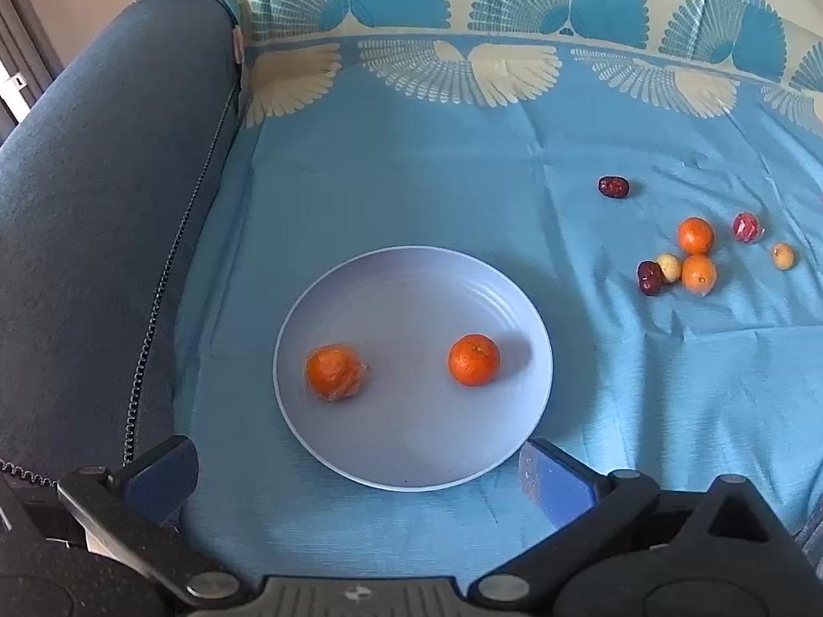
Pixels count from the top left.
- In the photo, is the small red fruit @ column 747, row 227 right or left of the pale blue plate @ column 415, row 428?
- right
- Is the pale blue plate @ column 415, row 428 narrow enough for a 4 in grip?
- no
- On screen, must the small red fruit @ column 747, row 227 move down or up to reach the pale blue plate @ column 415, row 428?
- down
